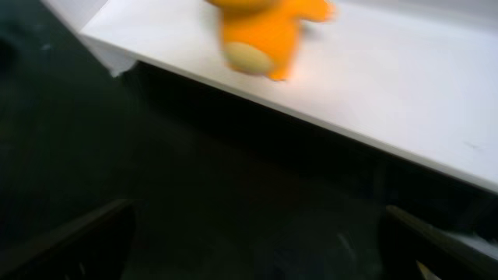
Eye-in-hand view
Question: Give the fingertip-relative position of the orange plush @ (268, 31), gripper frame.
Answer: 0.9 cm right, 6.4 cm up and 12.2 cm forward, gripper frame.

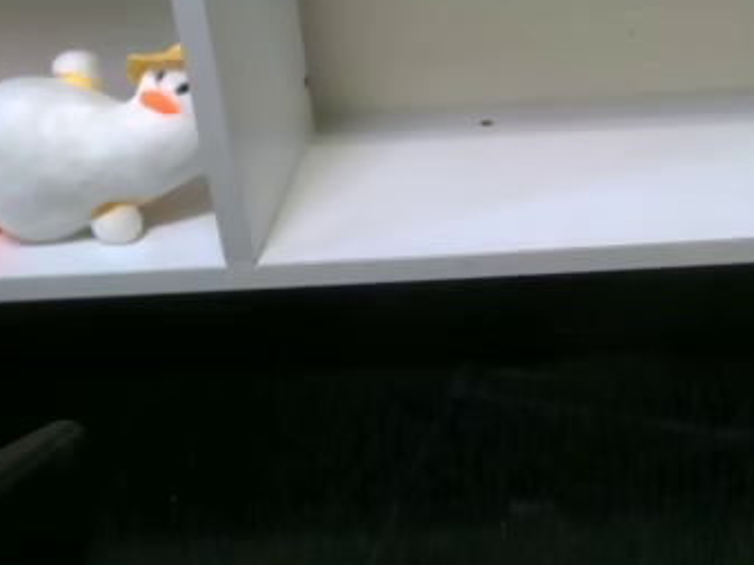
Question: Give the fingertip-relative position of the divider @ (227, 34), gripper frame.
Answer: 9.1 cm left, 0.1 cm up and 21.7 cm forward, gripper frame.

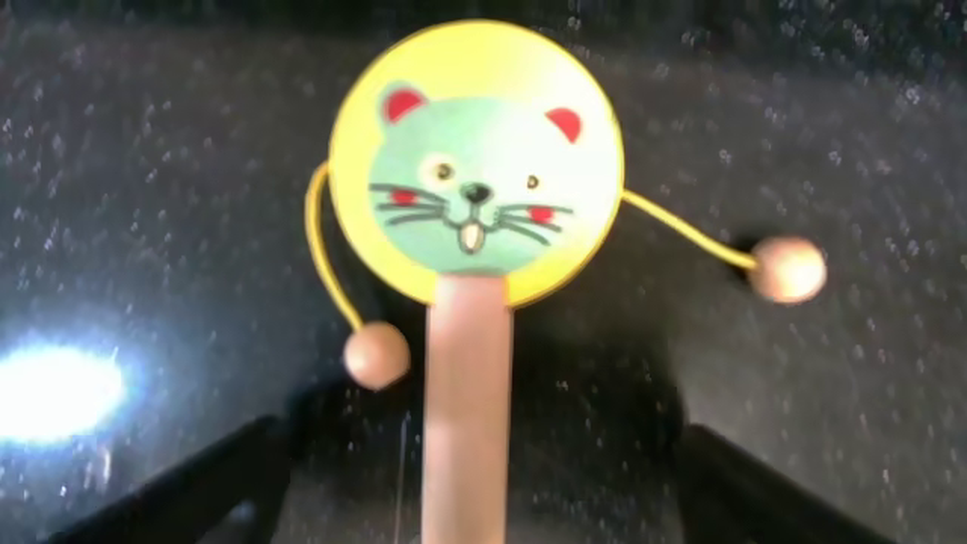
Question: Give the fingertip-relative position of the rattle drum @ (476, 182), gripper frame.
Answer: 0.1 cm left, 5.0 cm up and 0.2 cm forward, gripper frame.

